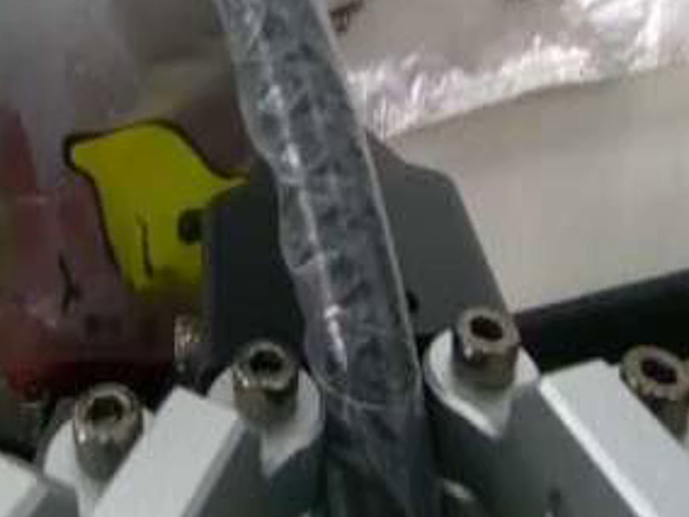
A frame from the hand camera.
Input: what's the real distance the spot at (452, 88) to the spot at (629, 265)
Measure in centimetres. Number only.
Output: 16.7
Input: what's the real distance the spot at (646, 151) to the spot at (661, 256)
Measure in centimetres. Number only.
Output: 5.5
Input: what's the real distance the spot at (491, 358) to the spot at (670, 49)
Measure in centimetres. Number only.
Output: 29.9
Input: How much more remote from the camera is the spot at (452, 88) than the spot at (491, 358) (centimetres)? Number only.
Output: 31.4
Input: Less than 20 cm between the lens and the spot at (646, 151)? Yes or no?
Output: no
